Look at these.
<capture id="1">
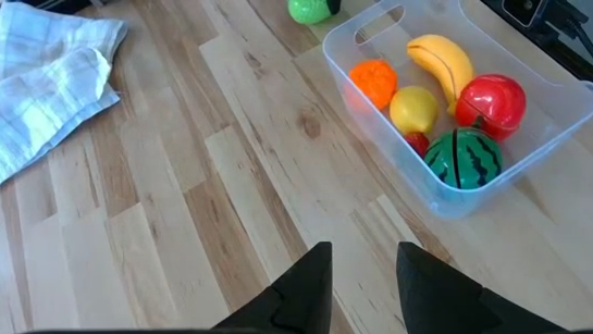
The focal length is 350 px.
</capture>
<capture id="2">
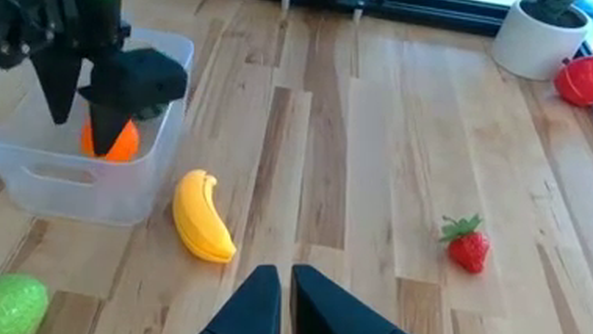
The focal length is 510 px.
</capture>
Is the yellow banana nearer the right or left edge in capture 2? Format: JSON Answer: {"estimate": "left"}
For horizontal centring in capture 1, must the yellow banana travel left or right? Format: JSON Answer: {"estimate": "left"}
